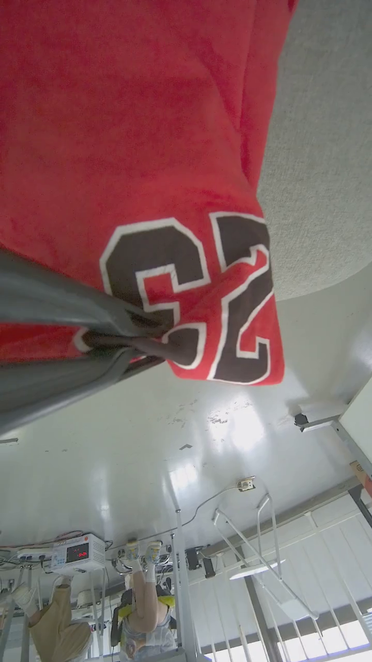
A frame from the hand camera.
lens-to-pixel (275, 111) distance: 14 cm.
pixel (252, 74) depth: 13 cm.
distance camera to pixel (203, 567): 289 cm.
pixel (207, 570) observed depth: 289 cm.
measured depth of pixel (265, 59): 13 cm.
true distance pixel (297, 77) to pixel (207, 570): 402 cm.
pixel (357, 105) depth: 15 cm.
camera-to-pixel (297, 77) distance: 13 cm.
